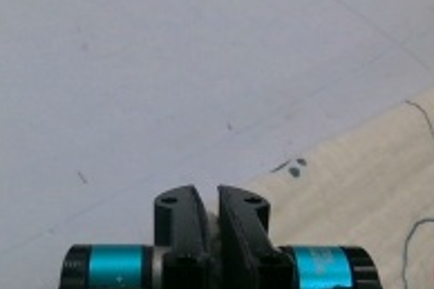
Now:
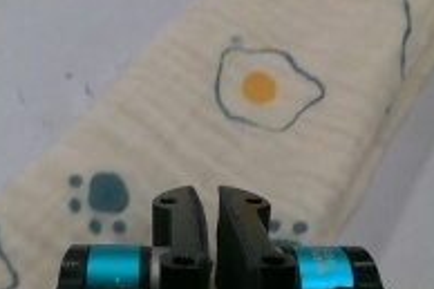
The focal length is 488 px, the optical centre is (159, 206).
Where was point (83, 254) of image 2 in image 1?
on the gripper
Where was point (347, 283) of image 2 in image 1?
on the gripper
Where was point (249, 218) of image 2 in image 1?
on the gripper
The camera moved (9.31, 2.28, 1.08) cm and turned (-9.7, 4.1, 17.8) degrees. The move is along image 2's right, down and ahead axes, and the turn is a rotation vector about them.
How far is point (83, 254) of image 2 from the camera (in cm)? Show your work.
Match in image 1: it moves with the camera, so can't triangulate
Depth by eye ≈ 8.4 cm
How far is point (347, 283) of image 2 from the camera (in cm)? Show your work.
Match in image 1: it moves with the camera, so can't triangulate
Depth by eye ≈ 7.9 cm
